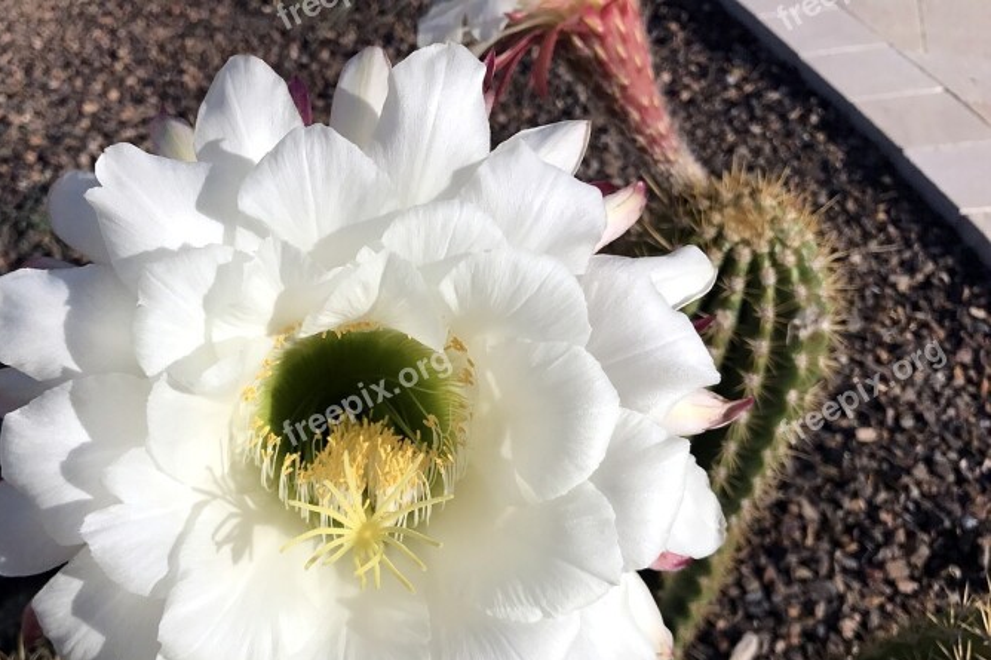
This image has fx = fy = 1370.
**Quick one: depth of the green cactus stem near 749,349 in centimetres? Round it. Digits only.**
39

